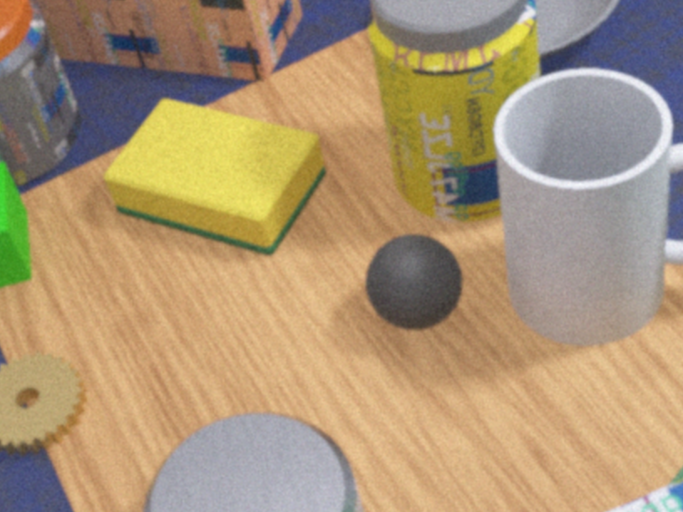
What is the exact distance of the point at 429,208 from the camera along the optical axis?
62.7 cm

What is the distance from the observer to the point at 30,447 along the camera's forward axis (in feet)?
1.89

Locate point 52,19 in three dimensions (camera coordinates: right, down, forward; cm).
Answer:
(-16.5, -13.6, 74.2)

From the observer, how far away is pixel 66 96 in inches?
27.42

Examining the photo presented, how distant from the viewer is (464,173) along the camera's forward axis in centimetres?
60.2

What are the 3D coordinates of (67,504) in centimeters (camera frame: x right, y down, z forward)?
(-11.9, 10.8, 56.3)

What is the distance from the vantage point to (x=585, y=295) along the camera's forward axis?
0.55 metres

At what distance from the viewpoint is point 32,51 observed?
657 millimetres

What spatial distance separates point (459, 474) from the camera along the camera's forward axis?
54.4 centimetres

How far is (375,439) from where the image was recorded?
0.56 m

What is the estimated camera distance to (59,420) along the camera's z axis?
1.903 feet
